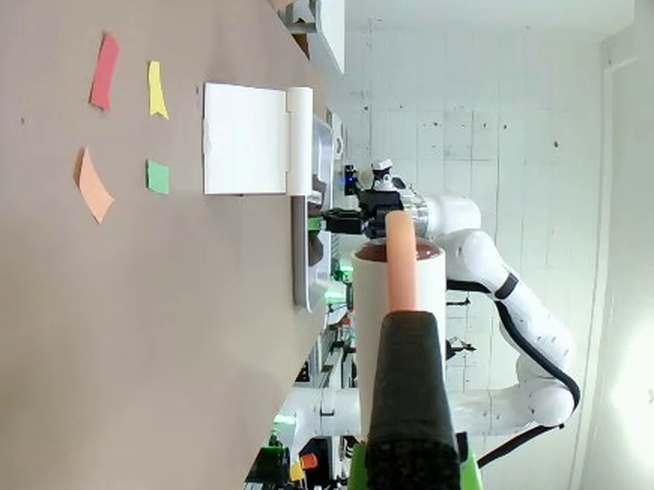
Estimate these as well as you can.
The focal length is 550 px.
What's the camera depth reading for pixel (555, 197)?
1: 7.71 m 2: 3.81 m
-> 2: 3.81 m
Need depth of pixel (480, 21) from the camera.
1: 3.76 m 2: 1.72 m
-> 1: 3.76 m
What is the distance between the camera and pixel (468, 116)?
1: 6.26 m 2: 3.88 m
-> 2: 3.88 m
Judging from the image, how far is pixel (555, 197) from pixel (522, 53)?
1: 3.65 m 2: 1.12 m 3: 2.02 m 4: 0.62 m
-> 2: 1.12 m
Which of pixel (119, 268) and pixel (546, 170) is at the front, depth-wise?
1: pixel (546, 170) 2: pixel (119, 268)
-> 2: pixel (119, 268)
